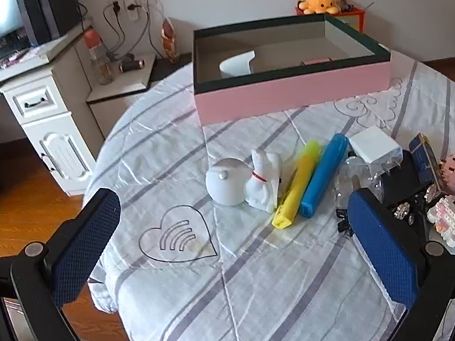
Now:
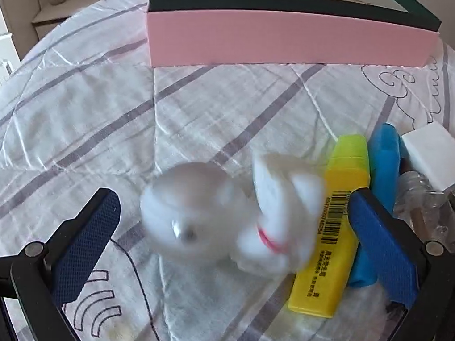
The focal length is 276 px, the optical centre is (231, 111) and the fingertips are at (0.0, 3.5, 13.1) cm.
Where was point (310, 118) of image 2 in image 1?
[293, 139]
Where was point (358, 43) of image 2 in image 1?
[327, 87]
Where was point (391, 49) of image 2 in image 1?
[355, 84]
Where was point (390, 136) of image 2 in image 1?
[338, 139]
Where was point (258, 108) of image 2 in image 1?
[263, 139]
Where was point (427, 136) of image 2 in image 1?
[365, 134]
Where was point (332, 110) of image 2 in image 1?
[308, 133]
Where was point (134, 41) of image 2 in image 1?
[187, 111]
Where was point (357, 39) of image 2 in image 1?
[326, 85]
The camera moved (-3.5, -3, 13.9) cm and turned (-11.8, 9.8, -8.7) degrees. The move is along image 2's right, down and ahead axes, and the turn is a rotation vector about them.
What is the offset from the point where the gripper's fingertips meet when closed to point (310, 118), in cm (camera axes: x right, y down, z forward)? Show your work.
Same point in image 1: (293, 139)
Lens distortion: small
With the camera's turn undone = (293, 139) rotated by (11.8, -9.8, 8.7) degrees = (244, 87)
Shift in x = 244 - 310 = -66 px
Pixels from centre = 244 - 231 = 13 px
Depth = (focal length × move right - pixels from centre × move ahead) / shift = (276 × (-3.5) - 13 × 13.9) / (-66) = (-966 - 180.7) / (-66) = -1146.7 / (-66) = 17.4 cm
Right of the camera = (x - centre x) × depth / focal length = (310 - 231) × 17.4 / 276 = 5.0 cm
Down from the camera = (y - centre y) × depth / focal length = (118 - 111) × 17.4 / 276 = 0.4 cm
From the fingertips = (right, down, depth) - fingertips = (5.0, 0.4, 17.4) - (0.0, 3.5, 13.1) = (5.0, -3.1, 4.3) cm
Would the fingertips close on that exact spot? no
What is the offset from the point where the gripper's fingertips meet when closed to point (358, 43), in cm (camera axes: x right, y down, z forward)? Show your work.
Same point in image 1: (327, 87)
Lens distortion: too large to triangulate
Estimated depth ≈ 21.4 cm
Right of the camera ≈ 10.9 cm
Down from the camera ≈ -5.8 cm
From the fingertips = (right, down, depth) - fingertips = (10.9, -5.8, 21.4) - (0.0, 3.5, 13.1) = (10.9, -9.3, 8.3) cm
Would the fingertips close on that exact spot? no
